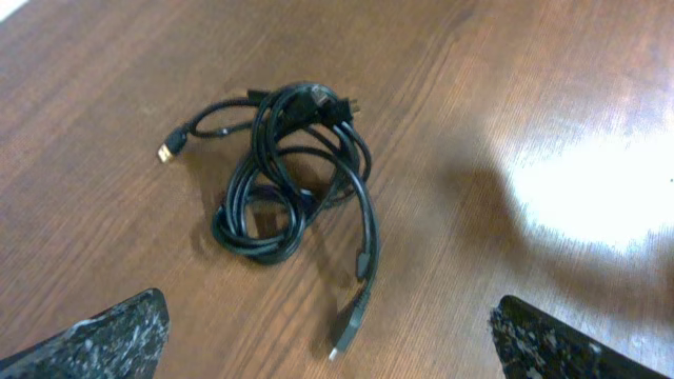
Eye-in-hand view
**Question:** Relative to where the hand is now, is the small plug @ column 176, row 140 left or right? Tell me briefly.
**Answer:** Left for the small plug @ column 176, row 140.

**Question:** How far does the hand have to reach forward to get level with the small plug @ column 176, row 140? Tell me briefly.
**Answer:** About 21.2 cm.

